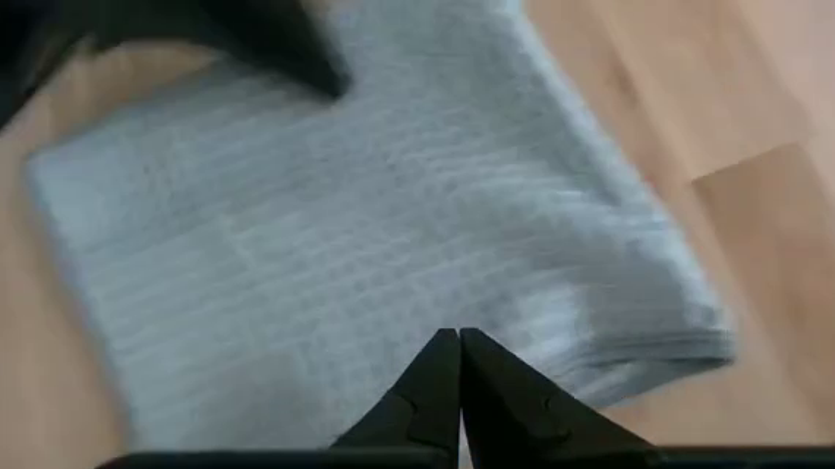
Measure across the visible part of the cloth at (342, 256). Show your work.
True size: about 20.8 cm
Endpoints: (105, 350), (618, 149)
Size in pixels = sqrt((618 - 105)^2 + (350 - 149)^2) = 551 px
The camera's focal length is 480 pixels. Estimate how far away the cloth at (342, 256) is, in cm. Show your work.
Depth = focal length * true size / size in pixels = 480 * 20.8 / 551 = 18.1 cm
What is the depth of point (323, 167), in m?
0.18
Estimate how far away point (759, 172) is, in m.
0.16
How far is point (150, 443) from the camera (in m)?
0.17
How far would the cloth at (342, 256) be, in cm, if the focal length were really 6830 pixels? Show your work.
Depth = focal length * true size / size in pixels = 6830 * 20.8 / 551 = 257.8 cm
